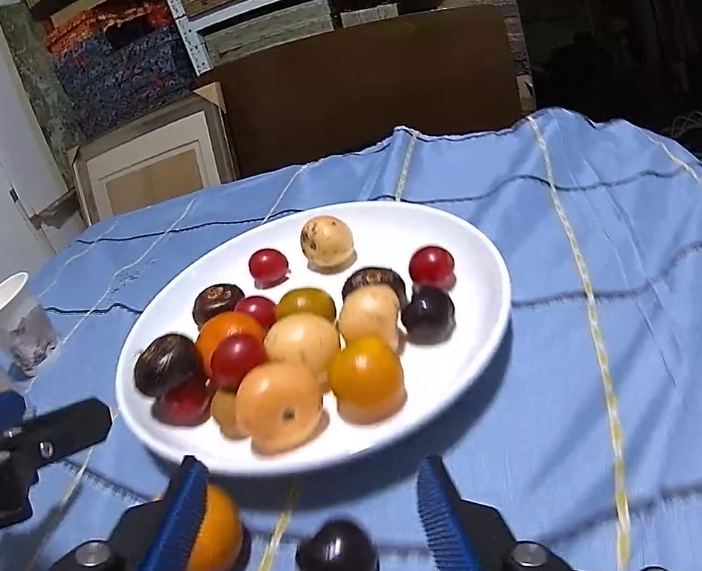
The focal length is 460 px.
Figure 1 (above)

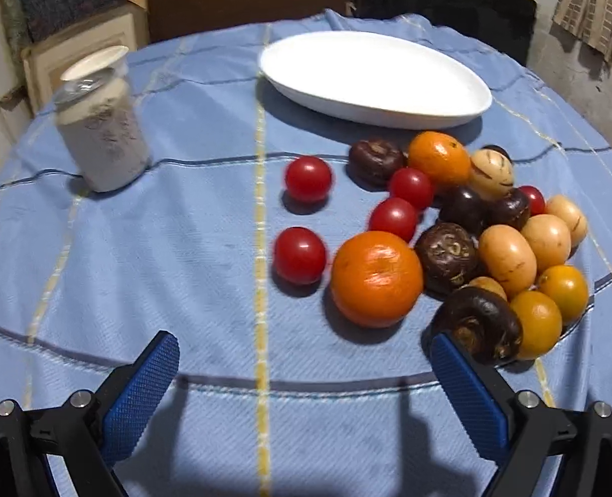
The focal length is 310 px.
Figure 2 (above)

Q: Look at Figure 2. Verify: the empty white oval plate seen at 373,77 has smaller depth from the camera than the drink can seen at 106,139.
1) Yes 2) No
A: 2
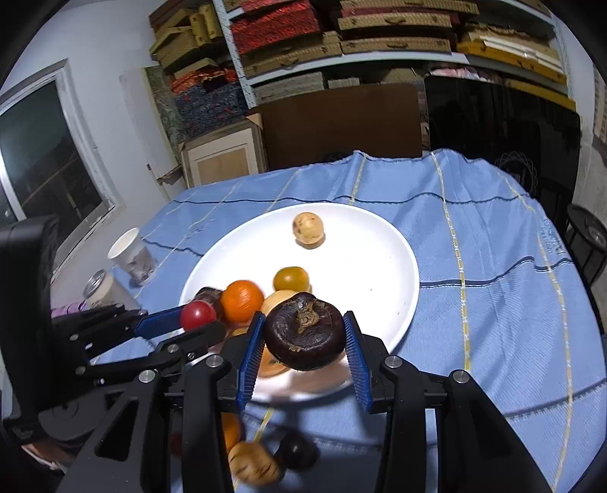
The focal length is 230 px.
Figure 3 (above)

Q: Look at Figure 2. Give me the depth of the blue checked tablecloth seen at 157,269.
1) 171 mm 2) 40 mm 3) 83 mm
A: 1
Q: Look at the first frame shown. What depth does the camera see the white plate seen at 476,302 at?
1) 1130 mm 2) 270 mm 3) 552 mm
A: 2
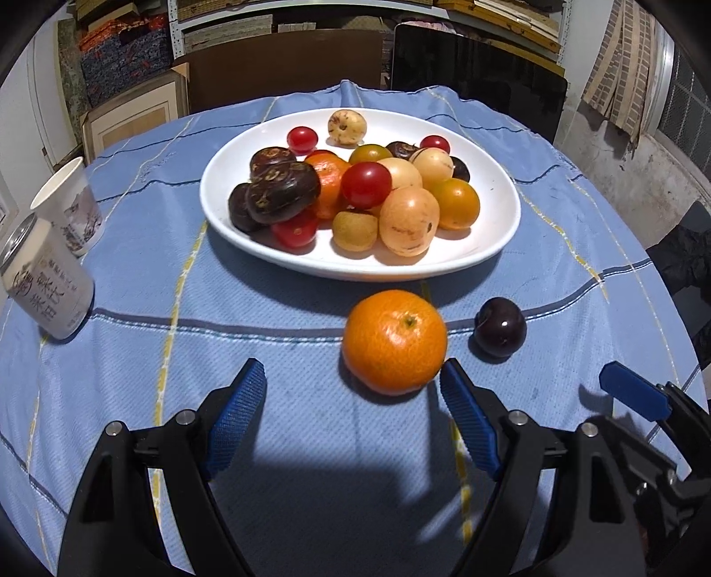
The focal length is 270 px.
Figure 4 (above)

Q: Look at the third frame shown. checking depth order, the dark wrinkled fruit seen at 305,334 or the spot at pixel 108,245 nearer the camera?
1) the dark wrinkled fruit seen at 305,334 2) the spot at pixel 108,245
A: 1
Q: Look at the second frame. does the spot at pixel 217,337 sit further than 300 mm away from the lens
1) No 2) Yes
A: 1
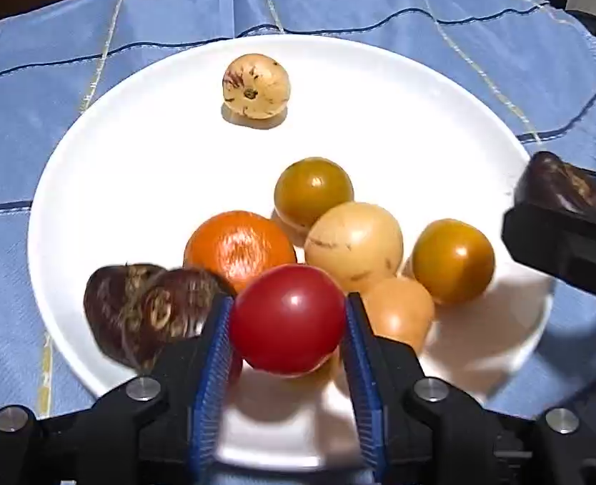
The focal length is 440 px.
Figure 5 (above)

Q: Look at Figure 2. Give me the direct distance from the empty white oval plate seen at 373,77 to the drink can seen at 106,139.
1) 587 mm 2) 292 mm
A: 2
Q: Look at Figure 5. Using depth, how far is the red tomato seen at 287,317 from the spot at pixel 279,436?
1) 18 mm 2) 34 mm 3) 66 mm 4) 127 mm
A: 3
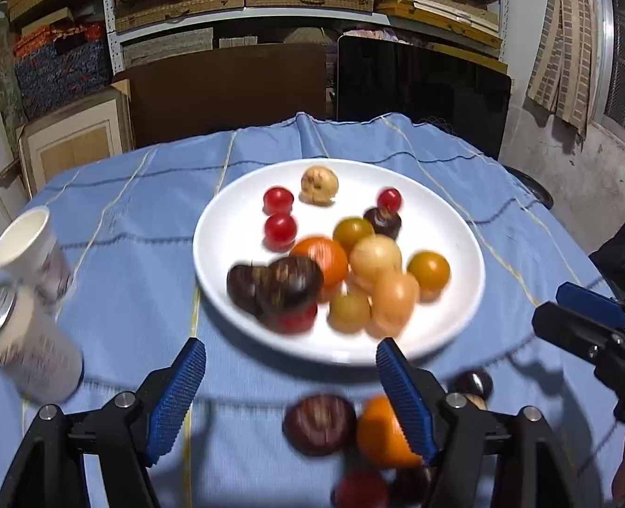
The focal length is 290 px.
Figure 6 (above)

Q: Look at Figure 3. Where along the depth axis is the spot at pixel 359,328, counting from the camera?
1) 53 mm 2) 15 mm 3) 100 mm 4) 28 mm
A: 3
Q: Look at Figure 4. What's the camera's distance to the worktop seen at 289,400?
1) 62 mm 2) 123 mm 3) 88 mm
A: 2
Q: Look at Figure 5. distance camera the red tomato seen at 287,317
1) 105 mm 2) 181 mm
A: 1
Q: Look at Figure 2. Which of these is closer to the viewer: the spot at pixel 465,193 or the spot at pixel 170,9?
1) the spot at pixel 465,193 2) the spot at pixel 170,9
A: 1
